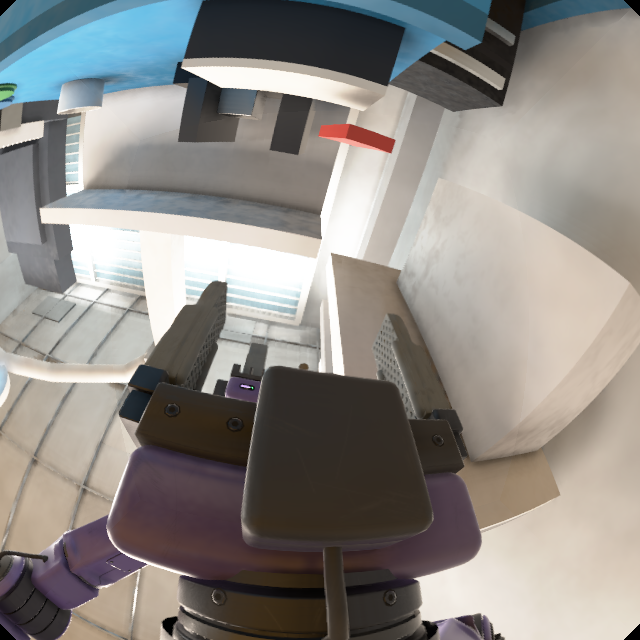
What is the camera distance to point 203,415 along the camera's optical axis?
0.06 m

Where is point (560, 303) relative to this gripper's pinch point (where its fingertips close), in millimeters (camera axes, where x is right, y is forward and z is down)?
(276, 51, -17)

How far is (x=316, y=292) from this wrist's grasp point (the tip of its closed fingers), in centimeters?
265.6

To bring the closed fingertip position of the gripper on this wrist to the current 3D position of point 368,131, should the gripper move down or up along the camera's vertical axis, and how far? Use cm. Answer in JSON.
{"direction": "up", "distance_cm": 13.8}

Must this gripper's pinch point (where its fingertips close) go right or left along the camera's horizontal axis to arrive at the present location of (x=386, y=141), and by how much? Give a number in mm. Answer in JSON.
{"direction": "right", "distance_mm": 60}

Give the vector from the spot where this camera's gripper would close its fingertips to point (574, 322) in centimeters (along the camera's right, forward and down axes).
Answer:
(27.5, 3.0, 0.4)

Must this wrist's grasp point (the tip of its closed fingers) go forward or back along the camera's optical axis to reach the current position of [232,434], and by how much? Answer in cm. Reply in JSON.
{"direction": "back", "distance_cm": 9.7}

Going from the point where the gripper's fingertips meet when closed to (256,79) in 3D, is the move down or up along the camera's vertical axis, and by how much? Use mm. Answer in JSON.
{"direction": "up", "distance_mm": 209}

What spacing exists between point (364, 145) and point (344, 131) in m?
0.03

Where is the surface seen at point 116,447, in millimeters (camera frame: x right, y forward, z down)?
(-1476, 1375, 925)

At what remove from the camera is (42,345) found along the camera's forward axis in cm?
167.5

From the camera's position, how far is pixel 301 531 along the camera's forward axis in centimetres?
2.9

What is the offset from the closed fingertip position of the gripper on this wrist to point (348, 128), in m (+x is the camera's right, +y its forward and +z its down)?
(0.030, -0.001, -0.136)

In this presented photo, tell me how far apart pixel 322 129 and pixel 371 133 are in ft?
0.24

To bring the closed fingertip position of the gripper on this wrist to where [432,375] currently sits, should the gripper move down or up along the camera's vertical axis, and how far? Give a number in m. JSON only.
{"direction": "down", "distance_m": 0.028}

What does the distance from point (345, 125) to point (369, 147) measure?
0.04m

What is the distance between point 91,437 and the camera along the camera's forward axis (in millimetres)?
1335

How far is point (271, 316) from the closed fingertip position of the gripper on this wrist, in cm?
268.5

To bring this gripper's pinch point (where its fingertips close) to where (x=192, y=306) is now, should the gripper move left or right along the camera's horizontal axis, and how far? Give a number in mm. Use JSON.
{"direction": "left", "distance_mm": 51}

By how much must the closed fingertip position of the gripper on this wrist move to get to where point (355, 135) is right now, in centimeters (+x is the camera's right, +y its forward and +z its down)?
(3.5, 0.3, -13.3)
